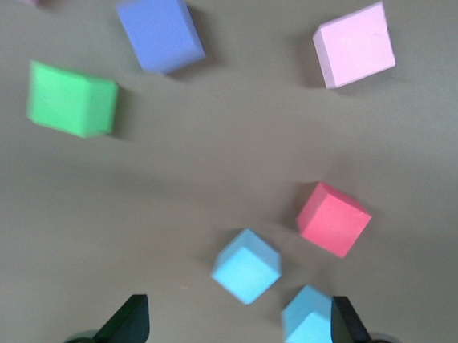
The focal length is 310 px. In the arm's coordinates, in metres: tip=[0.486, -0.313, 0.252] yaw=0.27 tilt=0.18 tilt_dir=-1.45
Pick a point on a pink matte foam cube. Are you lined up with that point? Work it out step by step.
Pink matte foam cube: at (354, 47)
Where the gripper would land: (256, 190)
Error right in the picture ≈ 0.103 m
Error up in the picture ≈ 0.162 m
Picture right, in the arm's axes = (cos(yaw), sin(yaw)) = (cos(0.27), sin(0.27)) = (0.964, 0.267)
Picture up, in the arm's axes = (-sin(yaw), cos(yaw)) = (-0.267, 0.964)
Move = error right × picture right + error up × picture up = 0.103 × (0.964, 0.267) + 0.162 × (-0.267, 0.964) = (0.056, 0.184) m
New position = tip + move = (0.486, -0.313) + (0.056, 0.184) = (0.542, -0.129) m
Distance to move = √(0.056² + 0.184²) = 0.192 m
Lined up (within 0.02 m)? 0.192 ≥ 0.02, so no
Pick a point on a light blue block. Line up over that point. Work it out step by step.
Light blue block: at (307, 316)
Where the gripper would land: (256, 190)
Error right in the picture ≈ 0.064 m
Error up in the picture ≈ -0.152 m
Picture right, in the arm's axes = (cos(yaw), sin(yaw)) = (cos(0.27), sin(0.27)) = (0.964, 0.267)
Picture up, in the arm's axes = (-sin(yaw), cos(yaw)) = (-0.267, 0.964)
Move = error right × picture right + error up × picture up = 0.064 × (0.964, 0.267) + (-0.152) × (-0.267, 0.964) = (0.102, -0.129) m
New position = tip + move = (0.486, -0.313) + (0.102, -0.129) = (0.588, -0.442) m
Distance to move = √(0.102² + (-0.129)²) = 0.164 m
Lined up before the move (within 0.02 m)? 0.164 ≥ 0.02, so no
